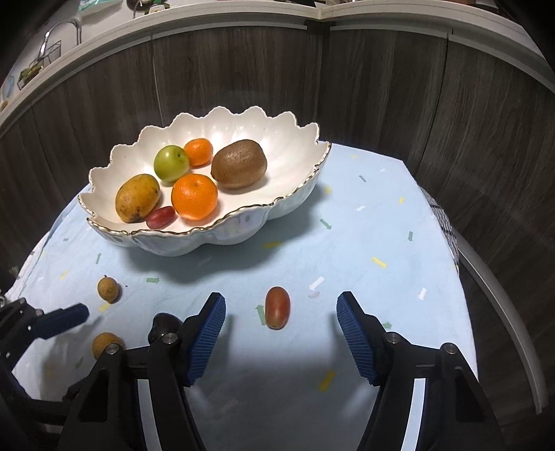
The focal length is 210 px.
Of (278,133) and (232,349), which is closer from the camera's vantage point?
(232,349)

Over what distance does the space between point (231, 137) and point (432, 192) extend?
0.35 meters

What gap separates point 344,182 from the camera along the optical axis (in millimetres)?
264

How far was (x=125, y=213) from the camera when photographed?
17.5 cm

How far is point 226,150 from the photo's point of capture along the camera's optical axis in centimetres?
21.3

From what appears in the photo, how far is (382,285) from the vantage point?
159mm

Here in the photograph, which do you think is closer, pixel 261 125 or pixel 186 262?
pixel 186 262

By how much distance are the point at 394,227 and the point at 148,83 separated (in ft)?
1.90

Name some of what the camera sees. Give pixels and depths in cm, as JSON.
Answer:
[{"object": "red oval fruit", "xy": [277, 306], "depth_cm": 13.7}, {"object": "scalloped bowl", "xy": [221, 239], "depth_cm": 14.2}]

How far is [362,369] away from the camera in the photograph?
0.236 feet

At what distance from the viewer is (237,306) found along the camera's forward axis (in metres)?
0.15

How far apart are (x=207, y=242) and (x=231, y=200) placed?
0.310ft

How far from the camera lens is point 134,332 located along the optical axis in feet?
0.41

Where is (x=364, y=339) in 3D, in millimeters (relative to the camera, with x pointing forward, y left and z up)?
(76, -34, -42)

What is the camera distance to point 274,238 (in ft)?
0.65

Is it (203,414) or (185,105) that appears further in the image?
(185,105)

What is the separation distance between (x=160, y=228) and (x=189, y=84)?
1.393ft

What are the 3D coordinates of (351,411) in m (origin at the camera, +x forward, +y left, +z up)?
(0.094, -0.044, -0.107)
